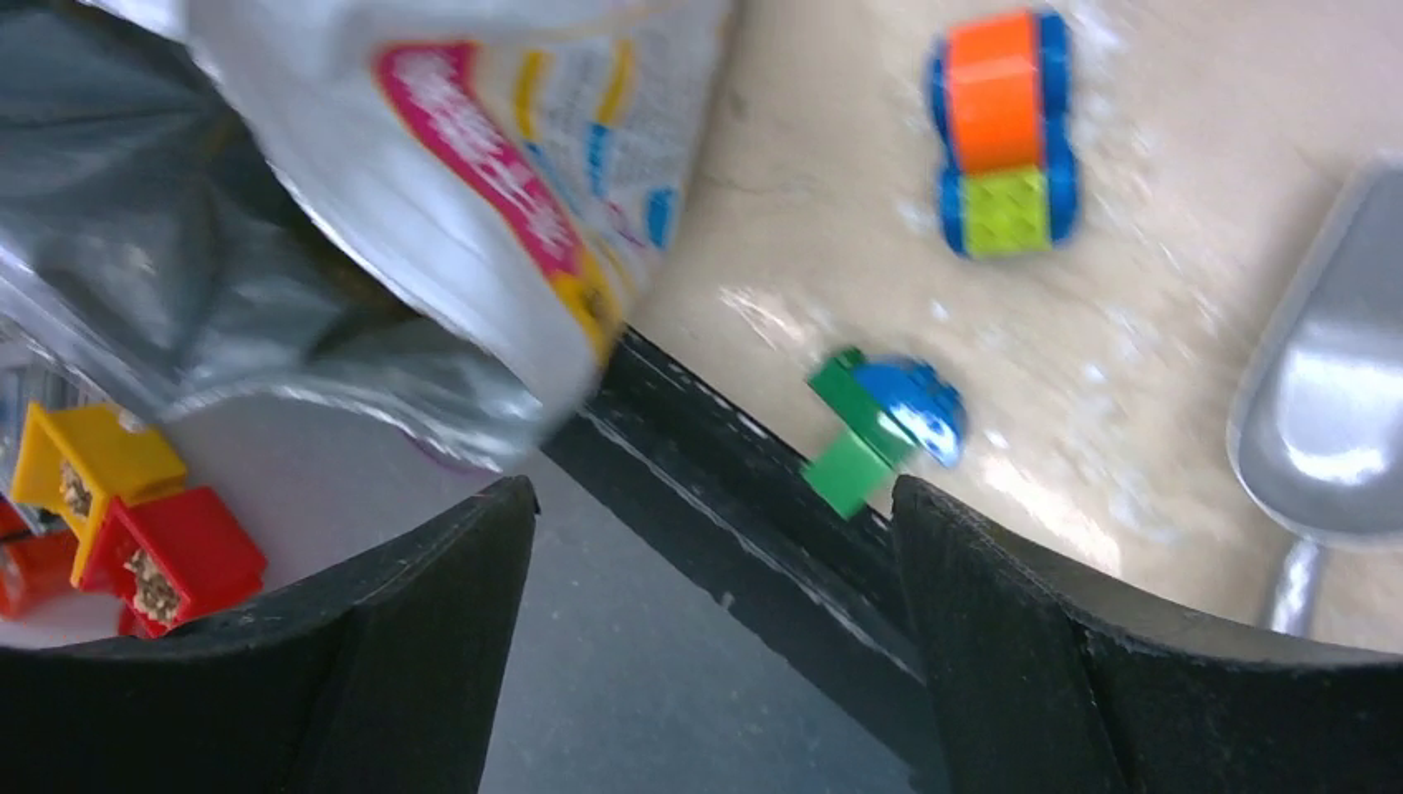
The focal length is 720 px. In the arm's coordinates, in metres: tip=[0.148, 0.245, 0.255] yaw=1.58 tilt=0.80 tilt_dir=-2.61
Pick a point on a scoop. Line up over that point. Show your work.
Scoop: at (1317, 412)
Going straight down, the gripper lands at: (922, 403)
Offset right in the image ≈ 0.157 m
Offset up in the image ≈ 0.003 m
Image right, in the arm's axes = (cos(yaw), sin(yaw)) = (cos(1.58), sin(1.58)) = (-0.009, 1.000)
Image up, in the arm's axes = (-sin(yaw), cos(yaw)) = (-1.000, -0.009)
Move = offset right · image right + offset up · image up = 0.157 · (-0.009, 1.000) + 0.003 · (-1.000, -0.009) = (-0.004, 0.157) m
Target = tip + move = (0.148, 0.245) + (-0.004, 0.157) = (0.144, 0.402) m
Distance to move = √((-0.004)² + 0.157²) = 0.157 m
Lined up already (within 0.02 m)? 0.157 ≥ 0.02, so no
